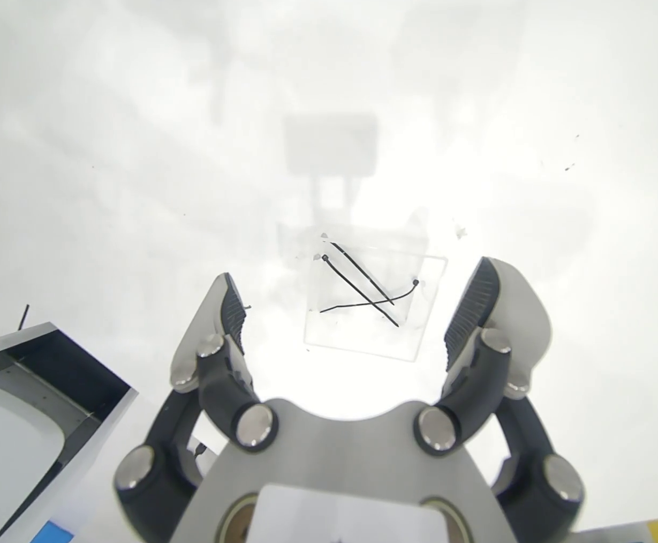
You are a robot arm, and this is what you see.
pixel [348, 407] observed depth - 11.1 in.
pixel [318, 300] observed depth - 8.9 in.
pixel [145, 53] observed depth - 6.4 in.
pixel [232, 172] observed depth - 7.4 in.
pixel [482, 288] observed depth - 3.3 in.
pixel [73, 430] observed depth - 18.7 in.
